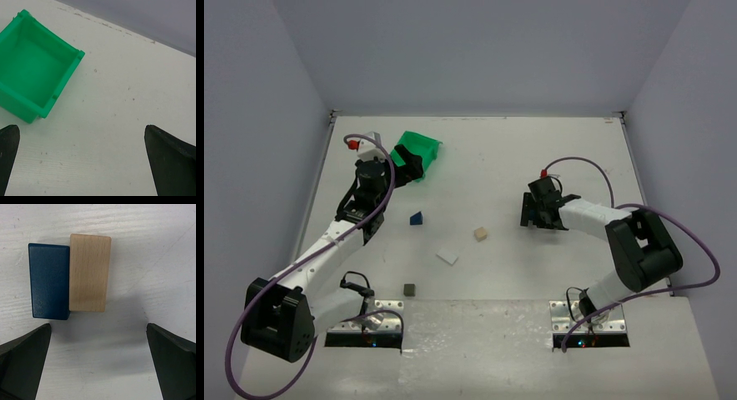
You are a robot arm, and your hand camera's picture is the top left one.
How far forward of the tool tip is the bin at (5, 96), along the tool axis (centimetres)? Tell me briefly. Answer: The bin at (5, 96): 13.0 cm.
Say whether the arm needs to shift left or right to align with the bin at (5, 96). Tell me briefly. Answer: Easy: left.
